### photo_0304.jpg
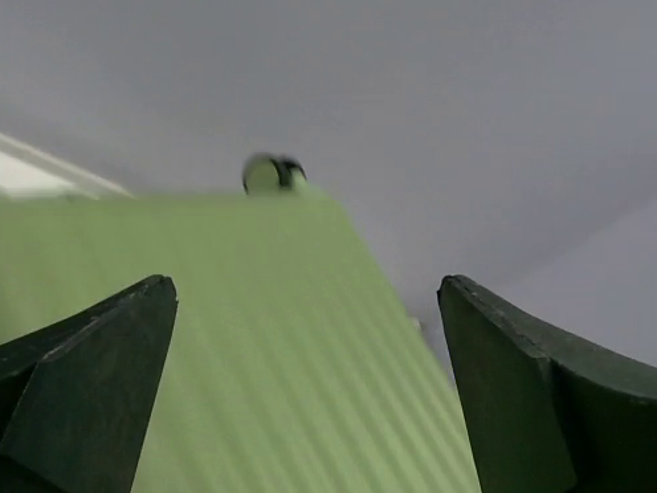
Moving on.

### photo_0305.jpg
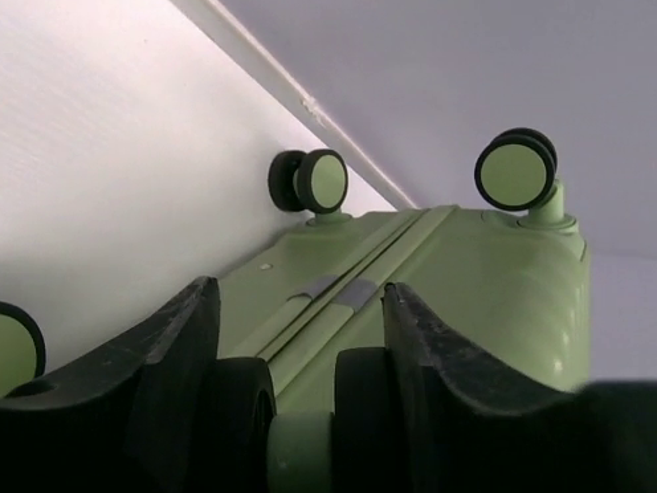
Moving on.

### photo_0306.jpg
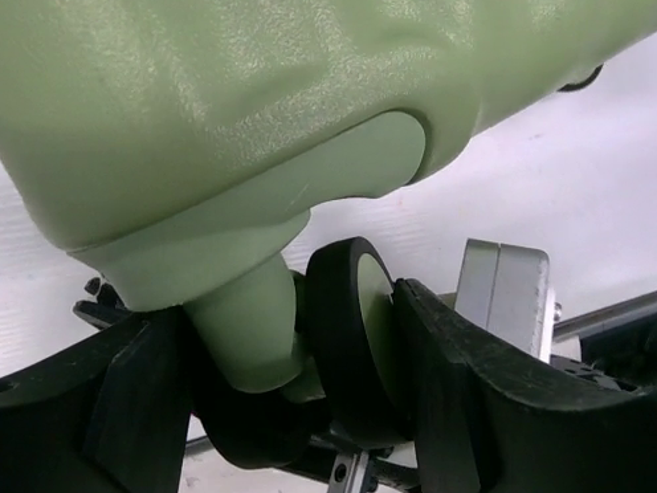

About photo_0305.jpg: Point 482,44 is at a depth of 38.9 cm.
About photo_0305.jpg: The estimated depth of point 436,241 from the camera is 38.0 cm.
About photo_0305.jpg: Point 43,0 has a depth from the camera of 26.8 cm.
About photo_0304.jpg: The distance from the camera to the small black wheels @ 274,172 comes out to 53.7 cm.
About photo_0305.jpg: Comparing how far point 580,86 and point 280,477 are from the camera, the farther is point 580,86.
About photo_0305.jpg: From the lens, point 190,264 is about 37.1 cm away.
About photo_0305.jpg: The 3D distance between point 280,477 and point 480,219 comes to 32.9 cm.
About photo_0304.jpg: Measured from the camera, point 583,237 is 95.6 cm away.
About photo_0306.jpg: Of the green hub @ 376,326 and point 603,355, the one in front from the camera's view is the green hub @ 376,326.
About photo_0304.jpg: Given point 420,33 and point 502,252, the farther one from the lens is point 502,252.
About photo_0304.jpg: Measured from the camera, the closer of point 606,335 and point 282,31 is point 282,31.
